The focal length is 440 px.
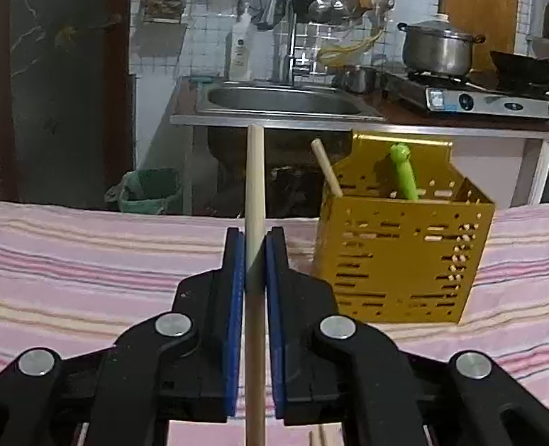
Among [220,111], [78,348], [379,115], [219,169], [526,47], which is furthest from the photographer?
[526,47]

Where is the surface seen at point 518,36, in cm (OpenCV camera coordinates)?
(115.4, -80.3, 167.4)

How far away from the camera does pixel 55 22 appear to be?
53.98 inches

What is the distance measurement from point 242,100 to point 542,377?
1.128 meters

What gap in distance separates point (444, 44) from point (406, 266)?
1.119m

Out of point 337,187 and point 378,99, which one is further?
point 378,99

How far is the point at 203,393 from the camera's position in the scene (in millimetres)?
67

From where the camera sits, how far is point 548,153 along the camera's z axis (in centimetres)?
129.6

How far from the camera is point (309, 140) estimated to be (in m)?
1.186

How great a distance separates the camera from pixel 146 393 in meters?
0.062

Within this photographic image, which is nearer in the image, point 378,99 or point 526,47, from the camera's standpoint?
point 378,99

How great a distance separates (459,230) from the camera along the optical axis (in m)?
0.366

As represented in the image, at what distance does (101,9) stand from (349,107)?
3.185 ft

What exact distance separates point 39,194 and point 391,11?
1.640 m

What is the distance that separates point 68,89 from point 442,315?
1.574 meters

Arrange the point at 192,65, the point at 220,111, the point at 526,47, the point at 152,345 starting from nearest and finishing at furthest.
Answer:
the point at 152,345, the point at 220,111, the point at 192,65, the point at 526,47

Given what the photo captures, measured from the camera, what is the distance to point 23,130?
154.4 cm

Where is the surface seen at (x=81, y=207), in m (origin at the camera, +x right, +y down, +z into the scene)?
(-0.818, -0.042, 1.742)

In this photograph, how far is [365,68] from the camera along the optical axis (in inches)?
60.67

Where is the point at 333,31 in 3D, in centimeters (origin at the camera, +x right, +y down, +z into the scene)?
(22.7, -70.0, 150.1)

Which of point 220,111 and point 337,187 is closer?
point 337,187

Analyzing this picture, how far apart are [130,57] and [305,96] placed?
2.205 feet

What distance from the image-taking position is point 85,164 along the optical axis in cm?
165.8
